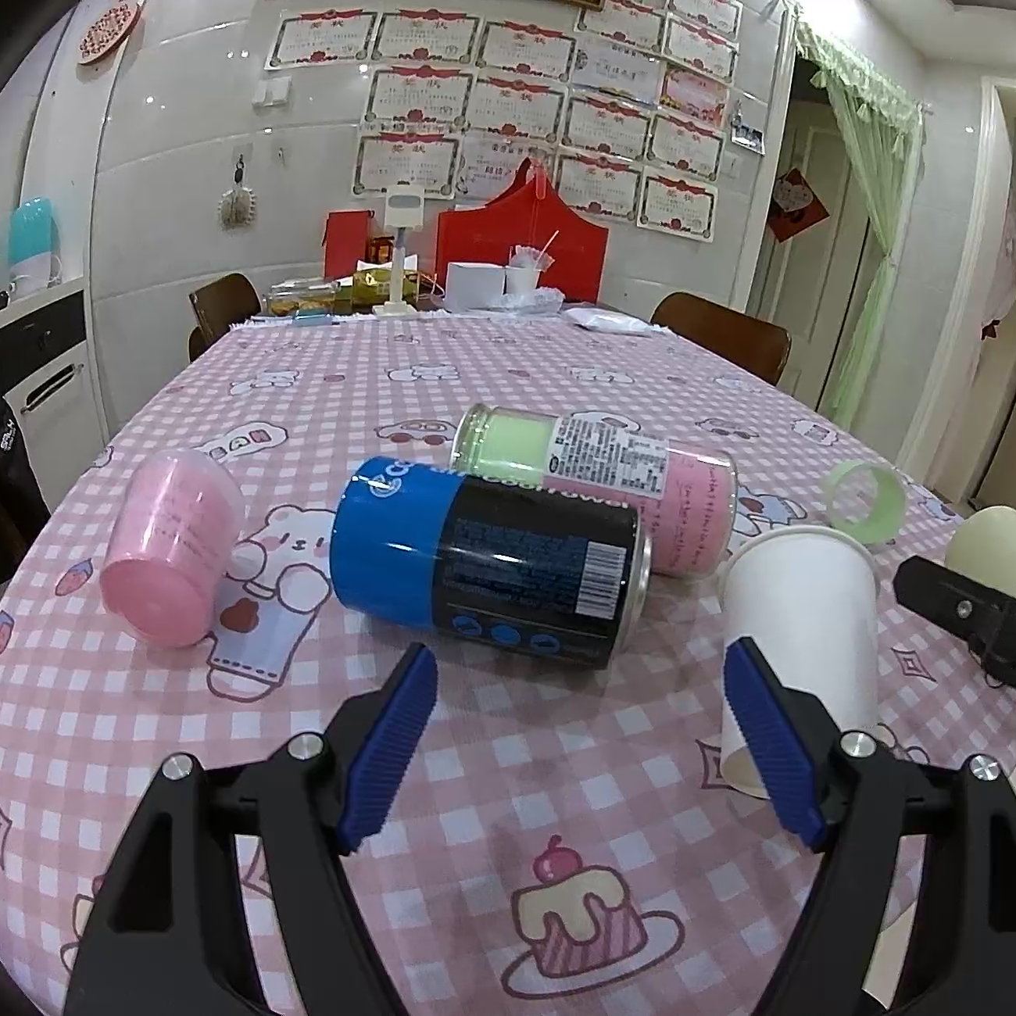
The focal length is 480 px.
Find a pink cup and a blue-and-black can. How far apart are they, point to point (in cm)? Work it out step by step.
Pink cup: at (169, 548), depth ≈ 13.3 cm
Blue-and-black can: at (489, 563), depth ≈ 15.5 cm
Difference in the image plane ≈ 12.6 cm
Depth difference = 15.5 - 13.3 = 2.2 cm
Straight-line distance = √(difference in the image plane² + depth difference²) = √(12.6² + 2.2²) = 12.8 cm
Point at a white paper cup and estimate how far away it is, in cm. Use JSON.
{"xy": [803, 626], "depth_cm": 14.9}
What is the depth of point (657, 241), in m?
1.299
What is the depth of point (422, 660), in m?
0.102
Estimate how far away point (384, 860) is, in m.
0.109
